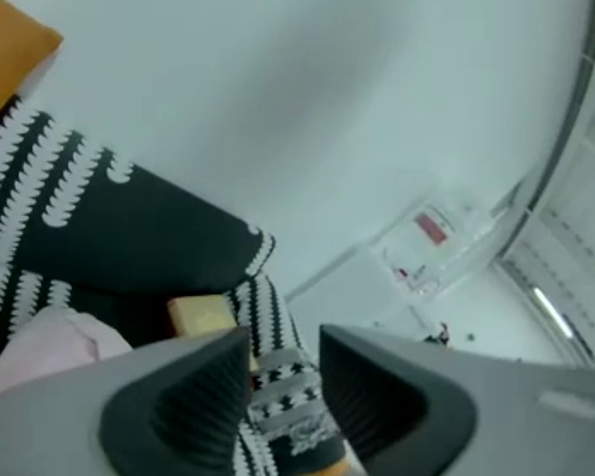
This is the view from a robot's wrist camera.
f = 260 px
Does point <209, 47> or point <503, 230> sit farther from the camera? Point <503, 230> sits farther back.
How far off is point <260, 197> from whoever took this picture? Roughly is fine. I'd say 762 mm.
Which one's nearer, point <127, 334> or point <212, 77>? Should be point <212, 77>.
